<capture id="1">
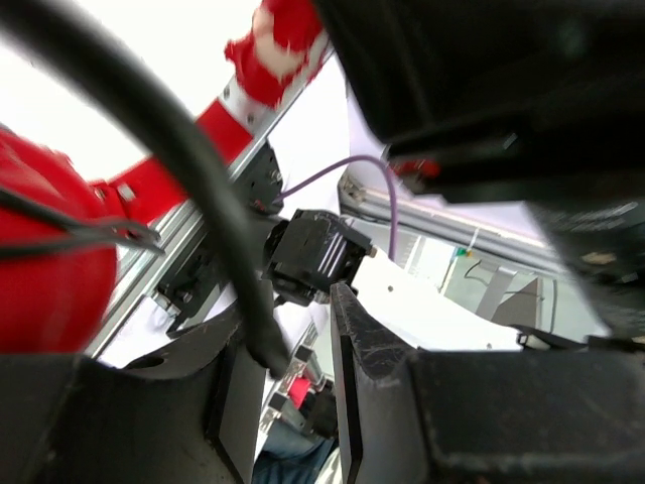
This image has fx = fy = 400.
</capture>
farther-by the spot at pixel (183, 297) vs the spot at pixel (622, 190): 4.2 cm
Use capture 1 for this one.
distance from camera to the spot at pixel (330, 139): 60.3 cm
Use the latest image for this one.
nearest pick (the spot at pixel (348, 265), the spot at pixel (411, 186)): The spot at pixel (411, 186)
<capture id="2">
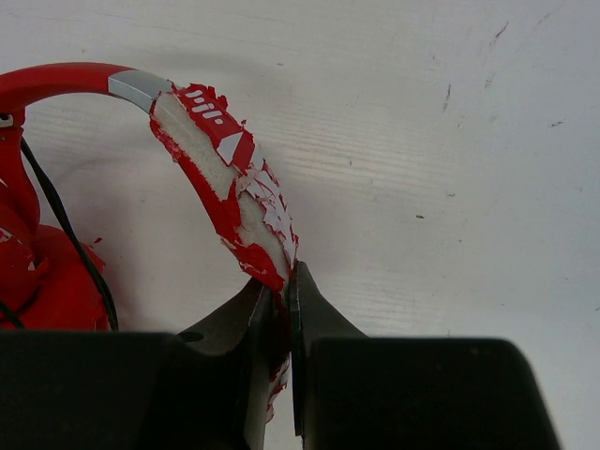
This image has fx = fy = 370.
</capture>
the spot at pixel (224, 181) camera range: 10.5 cm
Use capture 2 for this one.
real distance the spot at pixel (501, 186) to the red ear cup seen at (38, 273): 24.1 cm
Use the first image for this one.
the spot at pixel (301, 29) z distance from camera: 12.9 cm
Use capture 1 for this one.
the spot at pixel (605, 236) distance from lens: 11.9 cm
